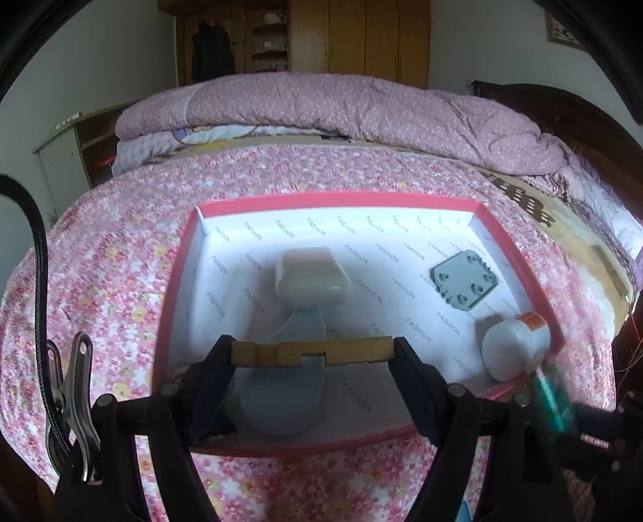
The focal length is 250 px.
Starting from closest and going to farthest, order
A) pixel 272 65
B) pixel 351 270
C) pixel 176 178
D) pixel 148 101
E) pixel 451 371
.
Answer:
pixel 451 371
pixel 351 270
pixel 176 178
pixel 148 101
pixel 272 65

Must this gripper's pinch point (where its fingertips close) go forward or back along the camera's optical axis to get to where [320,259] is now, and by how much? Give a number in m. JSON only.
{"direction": "forward", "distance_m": 0.023}

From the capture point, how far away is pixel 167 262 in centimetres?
17.9

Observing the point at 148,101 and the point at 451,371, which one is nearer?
the point at 451,371

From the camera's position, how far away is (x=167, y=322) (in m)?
0.12

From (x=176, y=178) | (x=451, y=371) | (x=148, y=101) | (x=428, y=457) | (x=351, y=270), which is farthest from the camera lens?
(x=148, y=101)

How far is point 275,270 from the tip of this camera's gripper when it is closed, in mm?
67

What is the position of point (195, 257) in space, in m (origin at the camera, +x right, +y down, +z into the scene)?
(-0.089, -0.013, 0.175)

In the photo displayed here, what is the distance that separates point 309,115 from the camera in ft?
1.82

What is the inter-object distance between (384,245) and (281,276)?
0.342 ft

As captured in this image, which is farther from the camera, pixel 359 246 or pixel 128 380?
pixel 359 246

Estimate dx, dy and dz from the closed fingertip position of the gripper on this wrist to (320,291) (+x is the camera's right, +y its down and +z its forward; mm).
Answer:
(5, -25, 6)

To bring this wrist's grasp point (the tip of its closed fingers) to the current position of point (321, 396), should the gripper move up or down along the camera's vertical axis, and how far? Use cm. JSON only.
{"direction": "down", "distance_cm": 3.4}

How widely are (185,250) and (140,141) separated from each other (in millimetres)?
708

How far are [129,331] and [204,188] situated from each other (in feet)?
0.69

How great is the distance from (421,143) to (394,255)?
536mm

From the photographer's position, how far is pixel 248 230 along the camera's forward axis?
20.4cm

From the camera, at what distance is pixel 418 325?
6.13 inches

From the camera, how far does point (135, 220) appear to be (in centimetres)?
22.3

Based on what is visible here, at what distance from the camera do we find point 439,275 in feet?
0.58

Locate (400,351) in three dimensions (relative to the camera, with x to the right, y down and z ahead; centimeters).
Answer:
(3.8, 3.3, 9.7)

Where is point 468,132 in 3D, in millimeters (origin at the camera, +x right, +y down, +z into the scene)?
(455, -409, 514)

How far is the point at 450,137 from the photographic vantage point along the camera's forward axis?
0.53m

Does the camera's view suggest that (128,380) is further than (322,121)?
No

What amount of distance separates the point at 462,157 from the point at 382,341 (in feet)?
2.21

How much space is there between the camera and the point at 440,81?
181.6cm
